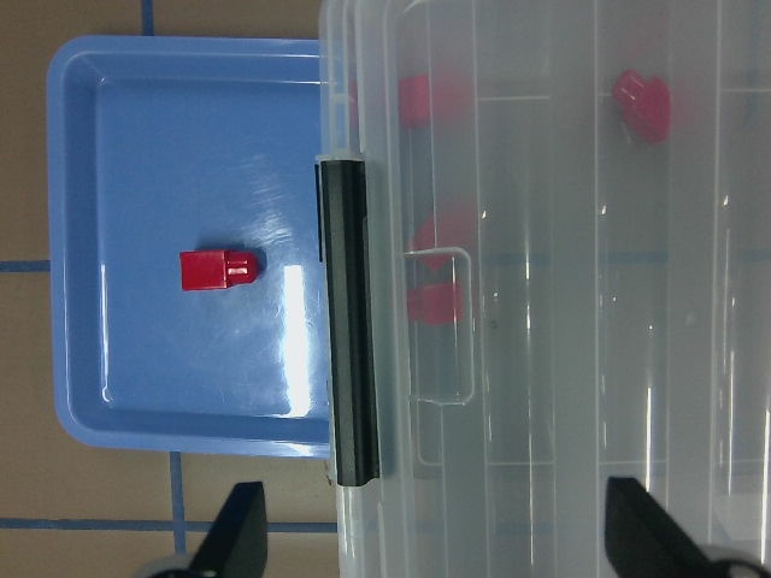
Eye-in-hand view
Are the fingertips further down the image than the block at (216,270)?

yes

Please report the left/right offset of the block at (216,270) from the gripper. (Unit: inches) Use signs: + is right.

-5.9

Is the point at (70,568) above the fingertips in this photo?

no

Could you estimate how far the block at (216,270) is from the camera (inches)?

17.5

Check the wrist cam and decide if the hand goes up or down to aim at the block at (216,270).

up

